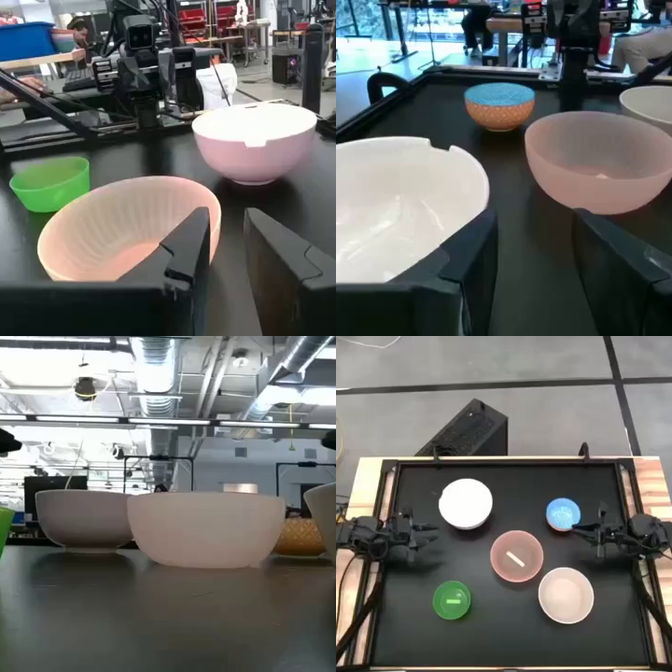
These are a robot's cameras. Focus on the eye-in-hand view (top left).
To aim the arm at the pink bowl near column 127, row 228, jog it 91 mm to the left and 141 mm down.
